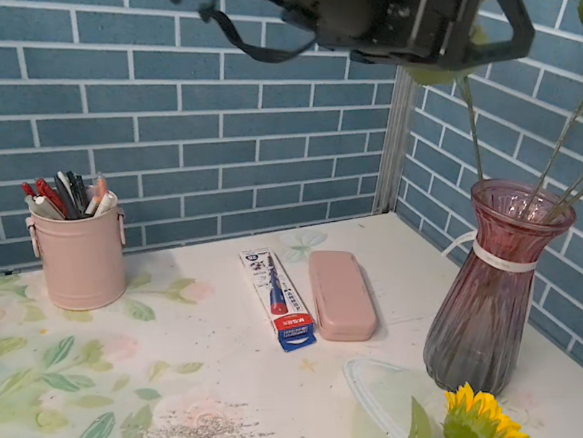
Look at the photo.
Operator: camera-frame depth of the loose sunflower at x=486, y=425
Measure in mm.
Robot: It's about 455 mm away.
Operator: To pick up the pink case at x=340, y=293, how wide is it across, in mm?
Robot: I'd say 79 mm.
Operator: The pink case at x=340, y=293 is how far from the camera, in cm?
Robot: I'd estimate 64.4 cm.
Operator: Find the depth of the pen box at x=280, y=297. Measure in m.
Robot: It's roughly 0.644 m from the lens.
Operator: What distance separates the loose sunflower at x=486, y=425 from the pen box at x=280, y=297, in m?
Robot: Around 0.297 m.
